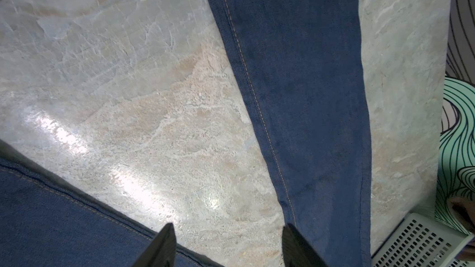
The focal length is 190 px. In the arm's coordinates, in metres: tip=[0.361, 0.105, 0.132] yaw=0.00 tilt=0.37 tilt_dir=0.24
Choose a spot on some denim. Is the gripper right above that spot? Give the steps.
Denim: at (283, 0)
Spot straight below the gripper: (188, 131)
Gap right in the image ≈ 0.102 m
Gap up in the image ≈ 0.118 m
Image right, in the arm's axes = (cos(yaw), sin(yaw)) = (cos(0.00), sin(0.00)) = (1.000, 0.000)
Image up, in the arm's axes = (-sin(yaw), cos(yaw)) = (0.000, 1.000)
Move = gap right × image right + gap up × image up = 0.102 × (1.000, 0.000) + 0.118 × (0.000, 1.000) = (0.102, 0.118) m
New position = tip + move = (0.361, 0.105) + (0.102, 0.118) = (0.463, 0.223) m
Length of the move = √(0.102² + 0.118²) = 0.156 m
Lined up (within 0.02 m)? 0.156 ≥ 0.02, so no
